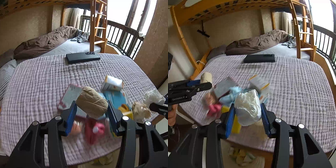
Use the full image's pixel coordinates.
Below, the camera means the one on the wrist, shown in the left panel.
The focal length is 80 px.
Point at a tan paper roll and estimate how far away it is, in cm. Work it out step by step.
Pixel: (92, 102)
Opposite edges: (80, 93), (104, 113)
Size in the image = √((104 - 80)² + (113 - 93)²) = 31 px
Actual size ≈ 4.1 cm
Distance = focal length × actual size / size in the image = 80 × 4.1 / 31 = 10.6 cm
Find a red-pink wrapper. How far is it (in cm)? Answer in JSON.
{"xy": [94, 129], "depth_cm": 14.9}
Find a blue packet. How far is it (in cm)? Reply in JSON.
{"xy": [116, 99], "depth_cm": 22.4}
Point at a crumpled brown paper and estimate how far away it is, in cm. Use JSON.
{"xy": [139, 109], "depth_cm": 18.8}
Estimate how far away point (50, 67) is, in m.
0.293
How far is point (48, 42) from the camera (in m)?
1.281
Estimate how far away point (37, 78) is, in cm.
24.5
